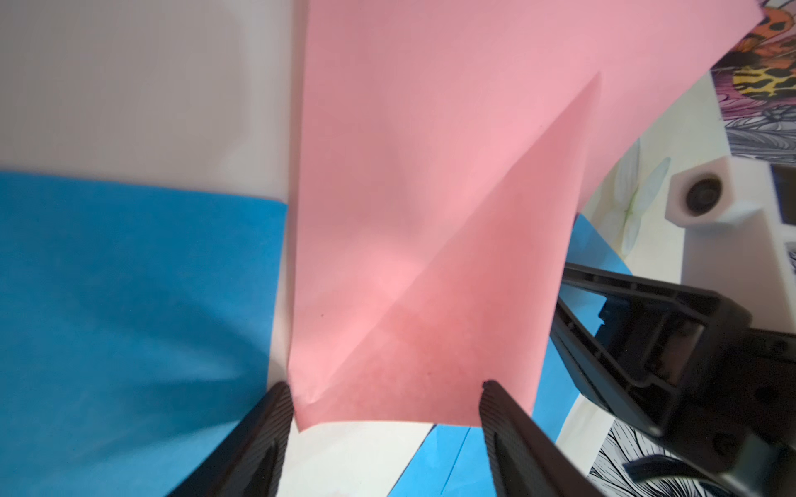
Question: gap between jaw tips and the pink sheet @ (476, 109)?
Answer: Estimated at 9.2 centimeters.

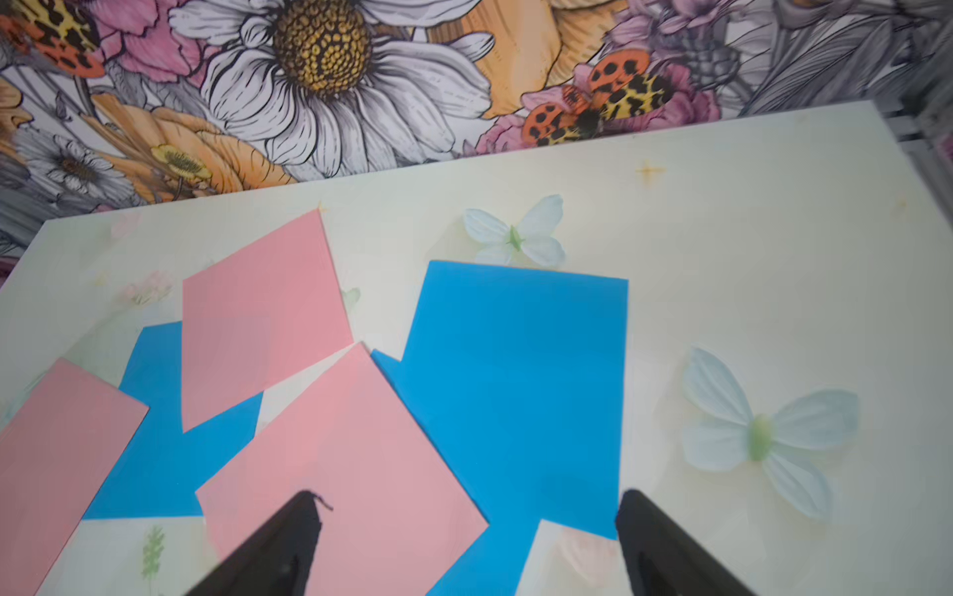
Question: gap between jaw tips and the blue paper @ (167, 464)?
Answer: Estimated at 38.6 centimeters.

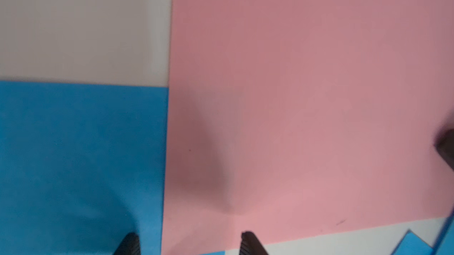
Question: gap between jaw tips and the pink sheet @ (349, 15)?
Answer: Estimated at 10.2 centimeters.

